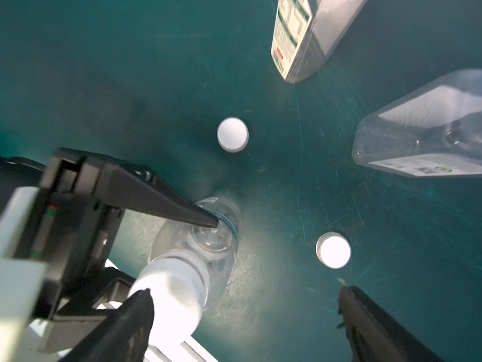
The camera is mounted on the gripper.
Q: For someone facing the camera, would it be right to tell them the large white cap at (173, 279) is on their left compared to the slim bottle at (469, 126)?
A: No.
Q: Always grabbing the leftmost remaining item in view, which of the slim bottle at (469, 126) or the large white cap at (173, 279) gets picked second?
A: The slim bottle.
